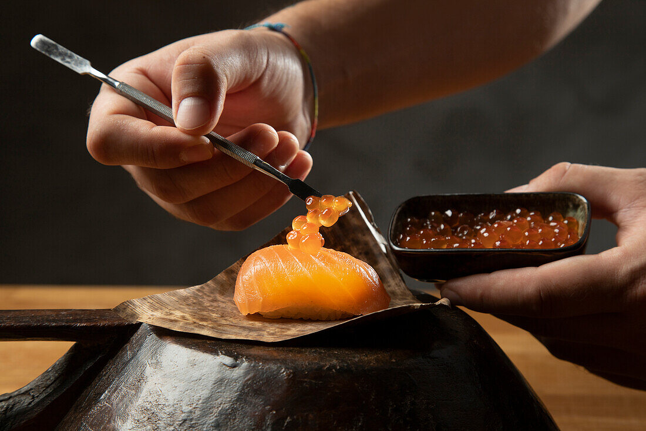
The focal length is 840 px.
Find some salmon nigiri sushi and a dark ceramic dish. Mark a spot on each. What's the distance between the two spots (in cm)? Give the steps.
Salmon nigiri sushi: pixel (308, 285), depth ≈ 34.5 cm
Dark ceramic dish: pixel (483, 257), depth ≈ 36.2 cm
Difference in the image plane ≈ 7.6 cm
Depth difference = 36.2 − 34.5 = 1.7 cm
Total distance = √(difference in the image plane² + depth difference²) = √(7.6² + 1.7²) = 7.8 cm
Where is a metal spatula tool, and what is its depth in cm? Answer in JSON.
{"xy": [167, 114], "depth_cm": 39.5}
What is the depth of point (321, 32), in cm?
53.4
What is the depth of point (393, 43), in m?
0.555
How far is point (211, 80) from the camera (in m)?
0.375
